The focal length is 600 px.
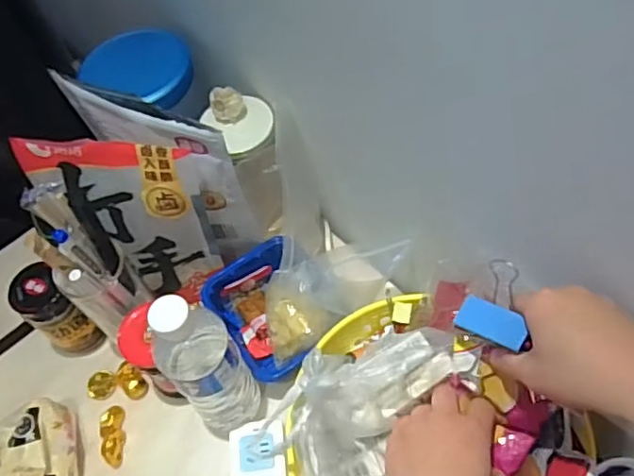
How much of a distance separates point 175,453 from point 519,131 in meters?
0.67

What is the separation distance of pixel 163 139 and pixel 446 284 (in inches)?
11.72

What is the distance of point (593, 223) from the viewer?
847 mm

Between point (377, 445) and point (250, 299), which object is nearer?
point (377, 445)

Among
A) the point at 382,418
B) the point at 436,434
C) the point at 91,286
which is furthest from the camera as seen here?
the point at 91,286

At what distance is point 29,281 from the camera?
25.11 inches

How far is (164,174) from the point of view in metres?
0.57

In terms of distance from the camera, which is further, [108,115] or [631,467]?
[108,115]

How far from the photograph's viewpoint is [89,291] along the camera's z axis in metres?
0.58

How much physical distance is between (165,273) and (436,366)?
1.141 ft

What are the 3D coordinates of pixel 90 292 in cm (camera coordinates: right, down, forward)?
(-22.1, 5.3, 58.4)

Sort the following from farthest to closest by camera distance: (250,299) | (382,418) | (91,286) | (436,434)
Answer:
1. (250,299)
2. (91,286)
3. (382,418)
4. (436,434)

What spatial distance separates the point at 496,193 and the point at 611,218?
188mm

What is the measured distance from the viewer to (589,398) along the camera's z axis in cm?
34.3

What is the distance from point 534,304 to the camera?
0.39 m

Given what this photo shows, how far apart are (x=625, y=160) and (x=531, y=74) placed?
19.3 cm

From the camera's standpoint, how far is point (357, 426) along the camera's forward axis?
0.43 metres

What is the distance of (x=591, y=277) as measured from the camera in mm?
861

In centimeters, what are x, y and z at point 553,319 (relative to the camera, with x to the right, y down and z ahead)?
(14.7, 5.1, 37.4)

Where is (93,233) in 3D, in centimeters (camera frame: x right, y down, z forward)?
(-20.6, -0.4, 55.5)

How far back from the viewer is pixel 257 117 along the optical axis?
68.4cm

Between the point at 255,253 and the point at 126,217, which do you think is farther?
the point at 255,253

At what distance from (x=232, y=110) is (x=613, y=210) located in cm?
53.5
